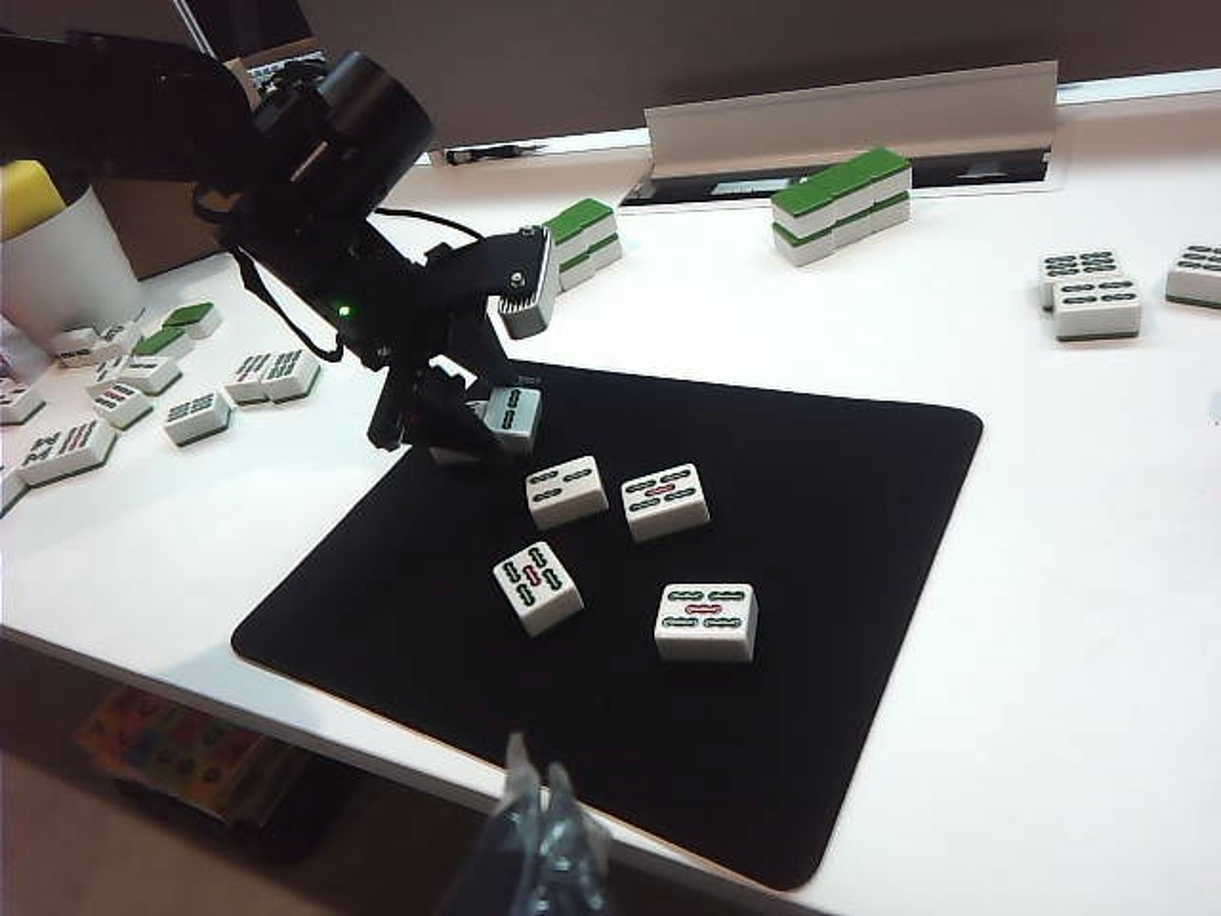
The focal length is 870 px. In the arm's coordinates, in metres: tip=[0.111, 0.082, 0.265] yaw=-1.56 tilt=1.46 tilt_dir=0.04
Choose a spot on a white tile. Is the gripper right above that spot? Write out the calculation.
White tile: at (537, 582)
Where the gripper would land: below the picture
Error right in the picture: about -0.102 m
Error up in the picture: about 0.259 m
Picture right, in the arm's axes = (cos(yaw), sin(yaw)) = (cos(-1.56), sin(-1.56)) = (0.011, -1.000)
Picture up, in the arm's axes = (-sin(yaw), cos(yaw)) = (1.000, 0.011)
Move = error right * picture right + error up * picture up = -0.102 * (0.011, -1.000) + 0.259 * (1.000, 0.011) = (0.258, 0.105) m
Goal = tip + move = (0.111, 0.082) + (0.258, 0.105) = (0.369, 0.187) m
Distance to move = sqrt(0.258^2 + 0.105^2) = 0.279 m
Lined up (within 0.02 m)? 0.279 >= 0.02, so no
